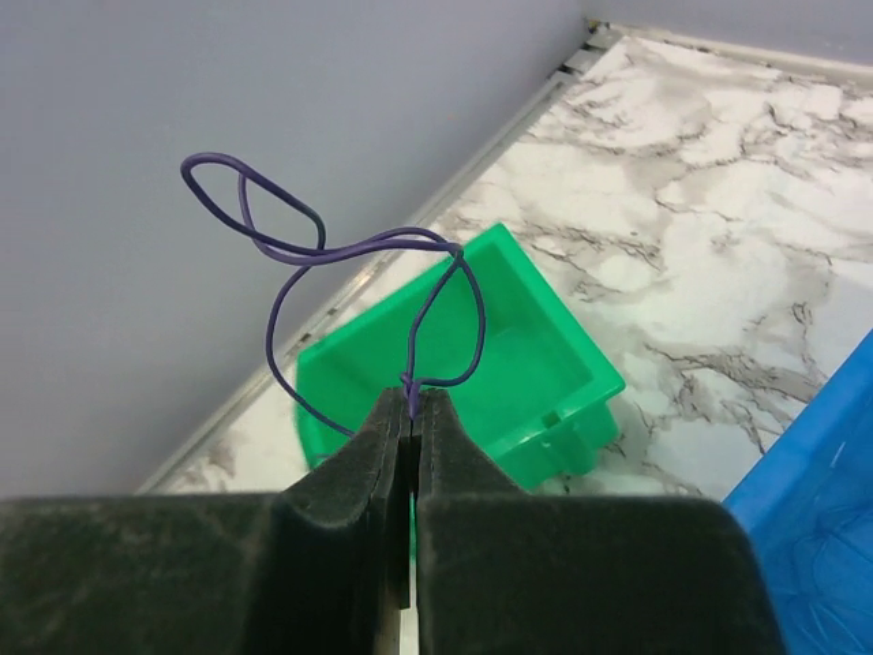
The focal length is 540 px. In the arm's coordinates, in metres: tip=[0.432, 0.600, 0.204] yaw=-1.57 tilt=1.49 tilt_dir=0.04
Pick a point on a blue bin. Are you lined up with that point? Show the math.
Blue bin: pixel (813, 583)
Where the gripper would land if lowered straight down: (559, 539)
Gap right in the picture ~ 0.107 m
Gap up in the picture ~ -0.030 m
Picture right, in the arm's axes = (cos(yaw), sin(yaw)) = (cos(-1.57), sin(-1.57)) = (0.001, -1.000)
Picture up, in the arm's axes = (-sin(yaw), cos(yaw)) = (1.000, 0.001)
Move = gap right * picture right + gap up * picture up = 0.107 * (0.001, -1.000) + (-0.030) * (1.000, 0.001) = (-0.030, -0.107) m
New position = tip + move = (0.432, 0.600) + (-0.030, -0.107) = (0.402, 0.493) m
Distance to move = sqrt((-0.030)**2 + (-0.107)**2) = 0.111 m
Lined up (within 0.02 m)? 0.111 >= 0.02, so no
